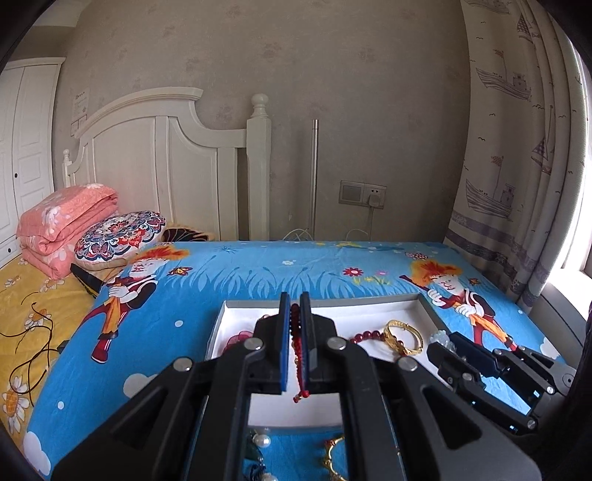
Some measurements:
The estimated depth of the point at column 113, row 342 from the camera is 22.0 cm.
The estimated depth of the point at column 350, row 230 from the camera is 87.3 cm.
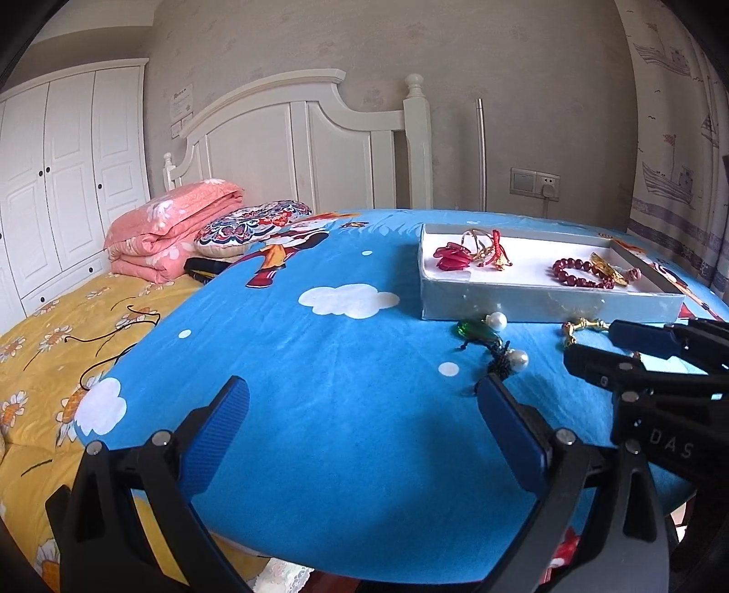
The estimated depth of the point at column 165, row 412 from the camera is 13.3 cm.
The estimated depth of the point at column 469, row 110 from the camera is 70.4 cm.
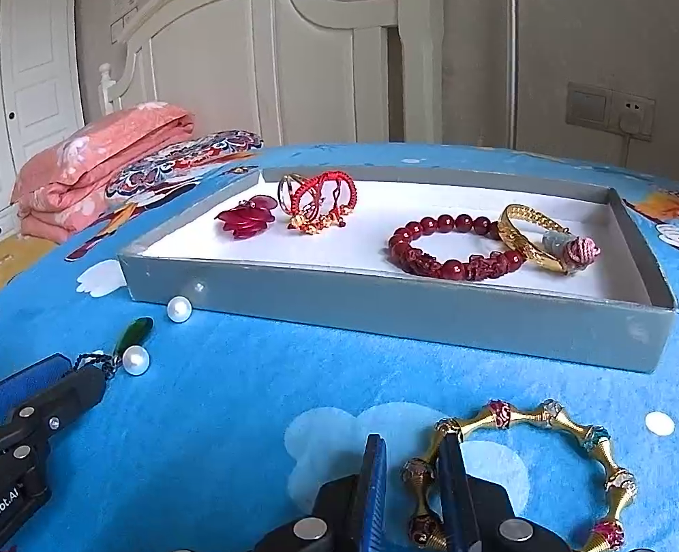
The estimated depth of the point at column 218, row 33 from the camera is 107.0 cm.
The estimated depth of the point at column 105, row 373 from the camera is 18.2 cm.
